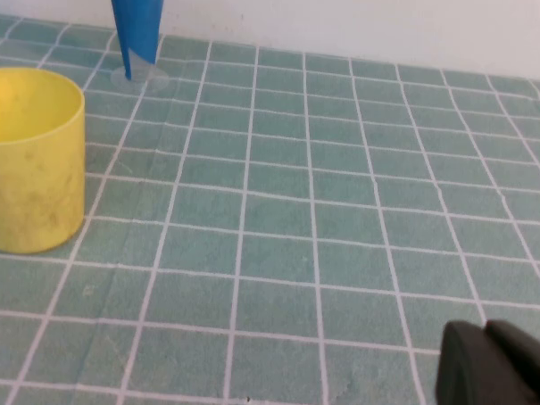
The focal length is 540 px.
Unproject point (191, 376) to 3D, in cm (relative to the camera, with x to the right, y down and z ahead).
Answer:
(-4.0, 9.0, 27.7)

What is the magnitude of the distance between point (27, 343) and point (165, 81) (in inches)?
12.24

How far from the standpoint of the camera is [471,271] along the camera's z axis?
36.9cm

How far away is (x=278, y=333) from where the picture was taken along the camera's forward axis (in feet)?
1.005

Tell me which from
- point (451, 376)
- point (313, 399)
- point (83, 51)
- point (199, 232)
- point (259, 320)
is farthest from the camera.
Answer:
point (83, 51)

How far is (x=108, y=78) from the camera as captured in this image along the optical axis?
0.514m

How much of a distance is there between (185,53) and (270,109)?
0.134 metres

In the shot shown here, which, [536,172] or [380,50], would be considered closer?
[536,172]

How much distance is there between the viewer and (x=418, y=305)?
1.110ft

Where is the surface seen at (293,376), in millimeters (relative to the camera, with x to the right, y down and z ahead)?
(12, 93, 286)

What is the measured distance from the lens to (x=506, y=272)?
0.373m

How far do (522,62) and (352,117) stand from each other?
0.248 metres

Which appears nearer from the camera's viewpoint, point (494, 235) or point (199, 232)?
point (199, 232)

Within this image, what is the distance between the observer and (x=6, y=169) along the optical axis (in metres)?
0.270

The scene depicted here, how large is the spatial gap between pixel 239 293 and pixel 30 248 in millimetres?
127

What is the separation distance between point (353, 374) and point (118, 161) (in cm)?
23.7

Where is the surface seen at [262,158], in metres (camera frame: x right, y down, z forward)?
(-0.006, -0.036, 0.442)

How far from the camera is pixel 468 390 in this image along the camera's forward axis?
0.087 metres

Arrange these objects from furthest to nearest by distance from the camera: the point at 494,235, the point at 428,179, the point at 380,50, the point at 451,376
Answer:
the point at 380,50
the point at 428,179
the point at 494,235
the point at 451,376

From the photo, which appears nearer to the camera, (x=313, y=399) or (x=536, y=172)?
(x=313, y=399)

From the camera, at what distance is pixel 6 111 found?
328 mm

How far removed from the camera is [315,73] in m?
0.578

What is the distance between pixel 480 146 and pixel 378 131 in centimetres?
9.4
